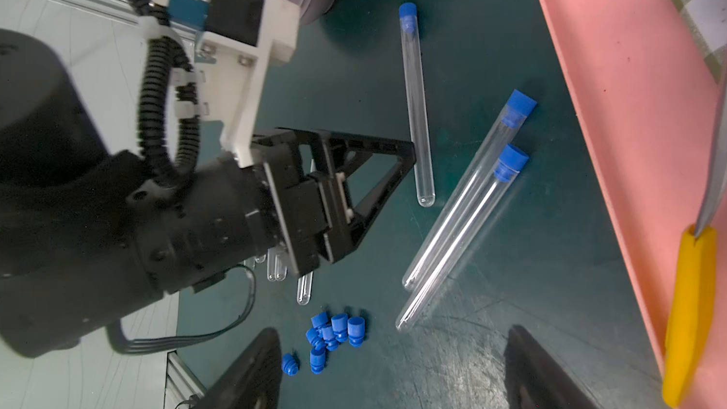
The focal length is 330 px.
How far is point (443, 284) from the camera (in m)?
0.246
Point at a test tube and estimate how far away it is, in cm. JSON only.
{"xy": [519, 105], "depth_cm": 20.7}
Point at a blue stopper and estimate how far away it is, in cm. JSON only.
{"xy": [354, 325], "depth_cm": 29.3}
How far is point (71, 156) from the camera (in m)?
0.114
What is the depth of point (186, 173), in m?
0.155
